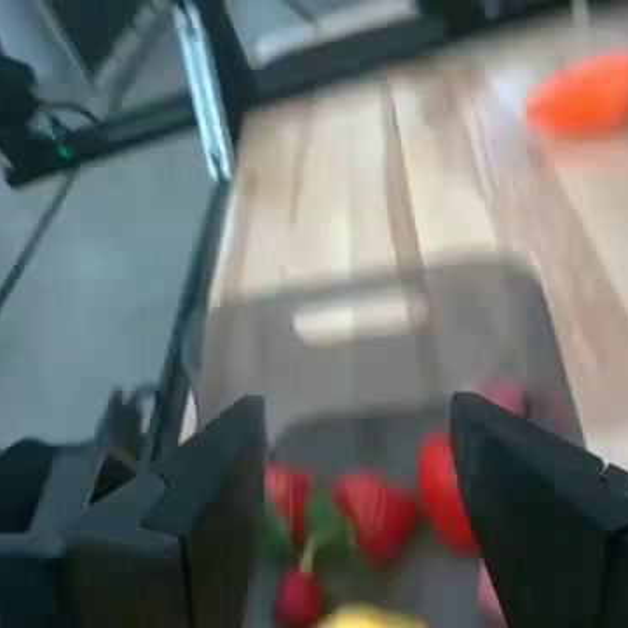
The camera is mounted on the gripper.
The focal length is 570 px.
What's the actual width across the strawberry at (375, 503)? The strawberry at (375, 503): about 1.3 inches.
